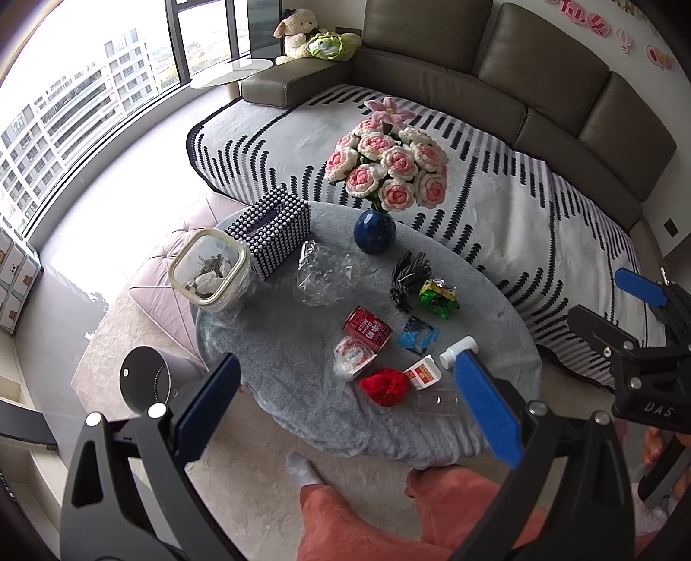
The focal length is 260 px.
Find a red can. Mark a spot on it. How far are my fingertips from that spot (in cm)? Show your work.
Where the fingertips would meet: at (346, 349), depth ≈ 13.1 cm
Red can: at (368, 327), depth ≈ 51.3 cm
Ahead = object depth − fingertip depth = 51.3 − 13.1 = 38.2 cm
Right of the fingertips ≈ 4.2 cm
Down from the fingertips ≈ 5.8 cm
Total distance = √(ahead² + right² + down²) = √(38.2² + 4.2² + 5.8²) = 38.9 cm
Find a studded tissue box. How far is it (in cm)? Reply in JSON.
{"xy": [272, 229], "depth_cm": 55.3}
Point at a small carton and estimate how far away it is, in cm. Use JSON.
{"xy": [423, 372], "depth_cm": 42.7}
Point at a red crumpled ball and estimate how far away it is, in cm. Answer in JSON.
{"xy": [385, 386], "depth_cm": 45.6}
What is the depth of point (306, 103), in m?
0.957
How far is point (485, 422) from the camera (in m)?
0.083
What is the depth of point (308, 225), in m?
0.646
